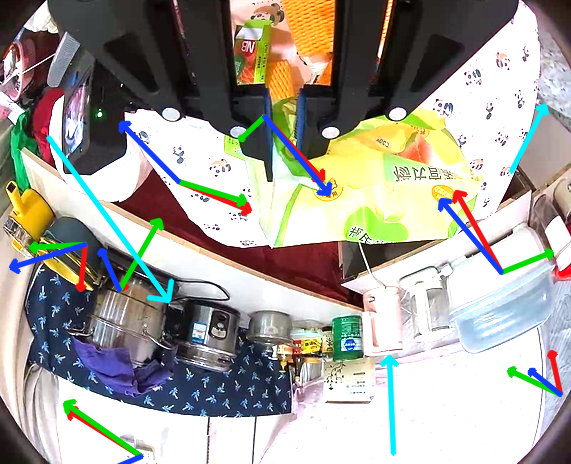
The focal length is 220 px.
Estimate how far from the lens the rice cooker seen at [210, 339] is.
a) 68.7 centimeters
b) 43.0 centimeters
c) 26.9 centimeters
a
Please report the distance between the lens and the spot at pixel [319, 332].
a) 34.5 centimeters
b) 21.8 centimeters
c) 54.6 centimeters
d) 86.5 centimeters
d
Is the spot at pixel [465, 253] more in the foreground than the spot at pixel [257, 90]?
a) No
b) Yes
a
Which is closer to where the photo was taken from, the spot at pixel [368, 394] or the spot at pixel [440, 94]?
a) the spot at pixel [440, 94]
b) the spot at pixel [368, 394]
a
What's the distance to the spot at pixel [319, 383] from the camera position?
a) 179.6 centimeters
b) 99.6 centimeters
b
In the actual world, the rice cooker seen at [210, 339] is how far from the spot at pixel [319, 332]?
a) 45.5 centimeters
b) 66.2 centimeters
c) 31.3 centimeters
a
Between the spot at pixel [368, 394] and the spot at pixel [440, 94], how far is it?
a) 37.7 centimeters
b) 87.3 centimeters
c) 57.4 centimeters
b
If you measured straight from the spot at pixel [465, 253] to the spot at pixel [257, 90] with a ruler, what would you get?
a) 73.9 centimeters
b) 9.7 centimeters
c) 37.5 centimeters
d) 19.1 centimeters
a
